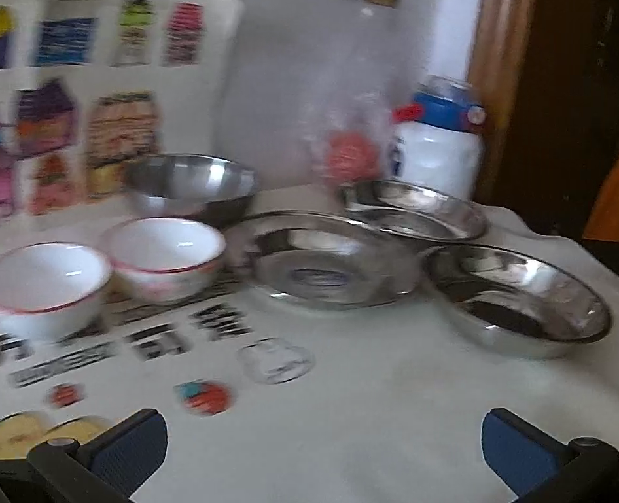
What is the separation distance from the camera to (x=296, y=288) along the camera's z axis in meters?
0.379

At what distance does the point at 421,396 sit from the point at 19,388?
0.790 ft

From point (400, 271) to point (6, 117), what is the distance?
1.187 feet

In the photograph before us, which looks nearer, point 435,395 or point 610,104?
point 435,395

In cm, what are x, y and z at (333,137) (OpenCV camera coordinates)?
(2.8, -13.6, 57.4)

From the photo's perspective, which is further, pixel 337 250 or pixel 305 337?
pixel 337 250

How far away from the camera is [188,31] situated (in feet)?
1.409

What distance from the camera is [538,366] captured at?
0.325 m

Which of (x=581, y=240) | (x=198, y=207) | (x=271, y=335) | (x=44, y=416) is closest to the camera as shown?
(x=44, y=416)

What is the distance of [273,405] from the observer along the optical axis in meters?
0.265

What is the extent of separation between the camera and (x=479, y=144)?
572 mm

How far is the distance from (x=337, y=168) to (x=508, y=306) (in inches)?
10.32

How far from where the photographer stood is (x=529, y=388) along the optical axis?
0.302 metres

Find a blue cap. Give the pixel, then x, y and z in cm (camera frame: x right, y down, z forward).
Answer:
(443, 112), at (15.6, -16.6, 55.0)

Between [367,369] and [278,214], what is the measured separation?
187 mm

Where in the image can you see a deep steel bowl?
[192, 189]

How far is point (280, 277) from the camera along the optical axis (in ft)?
1.283

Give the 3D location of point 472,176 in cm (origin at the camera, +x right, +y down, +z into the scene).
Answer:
(20.2, -9.7, 58.7)

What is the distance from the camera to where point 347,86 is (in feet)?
1.892
